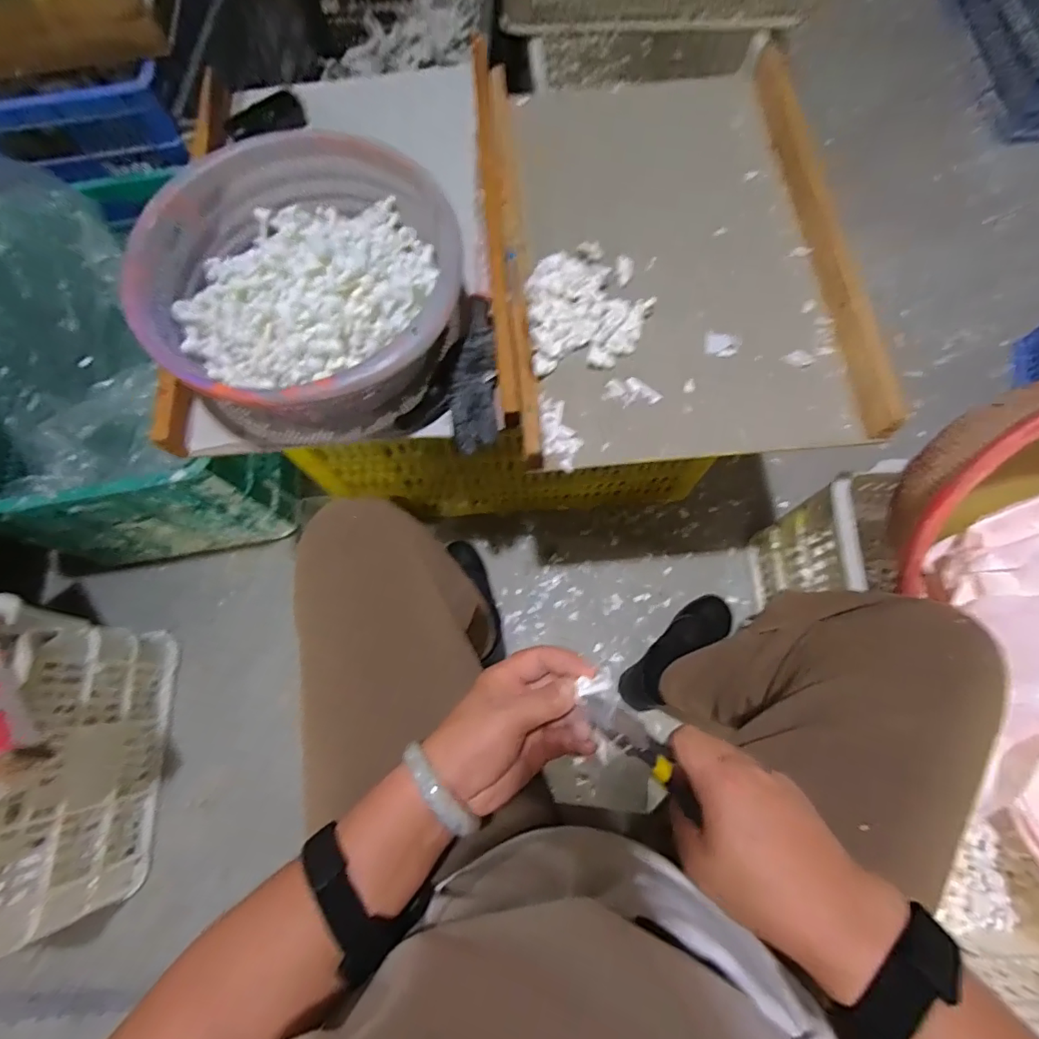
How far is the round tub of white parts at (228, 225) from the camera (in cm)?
59.0
